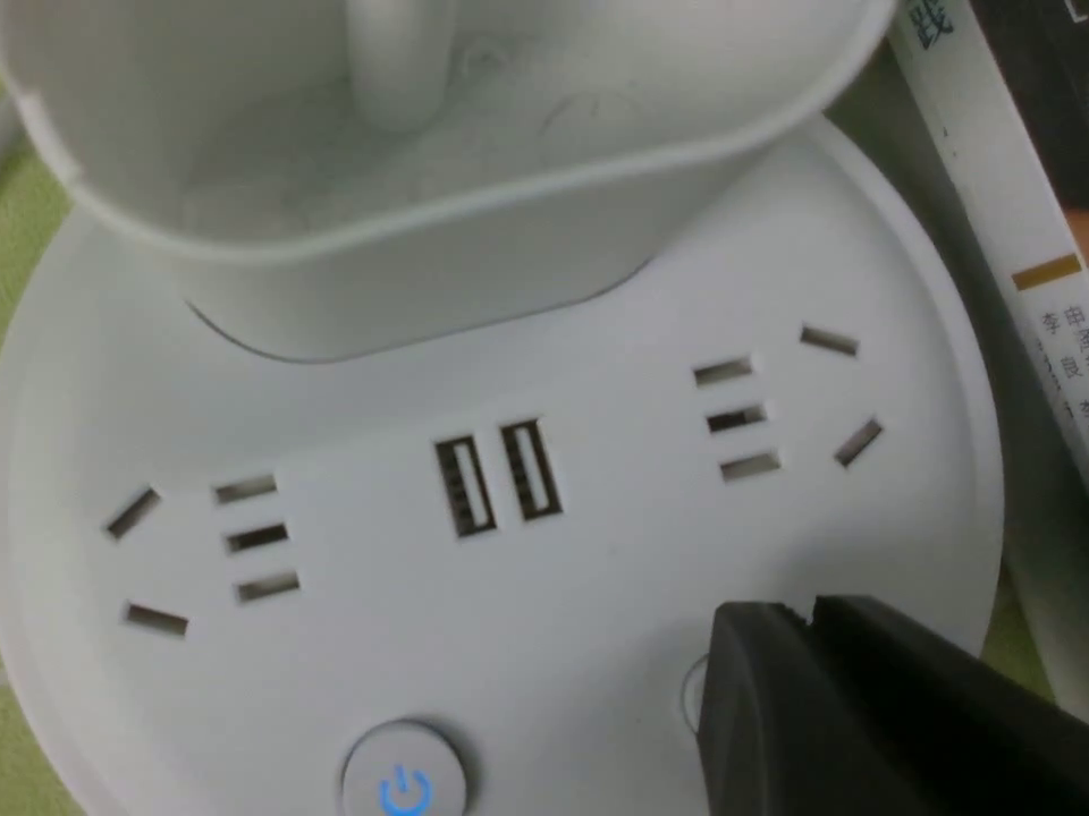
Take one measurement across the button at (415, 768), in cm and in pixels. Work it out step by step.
True size ≈ 1.3 cm
Edges: (346, 768), (462, 768)
Size in the image = 462 - 346 = 116 px
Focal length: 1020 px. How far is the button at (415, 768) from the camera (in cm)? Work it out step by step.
Distance from the camera = focal length * true size / size in the image = 1020 * 1.3 / 116 = 11.4 cm
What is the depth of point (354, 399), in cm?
12.3
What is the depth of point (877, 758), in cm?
8.8
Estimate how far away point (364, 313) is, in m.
0.099
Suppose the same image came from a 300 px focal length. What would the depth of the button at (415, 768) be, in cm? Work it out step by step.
Distance from the camera = focal length * true size / size in the image = 300 * 1.3 / 116 = 3.4 cm
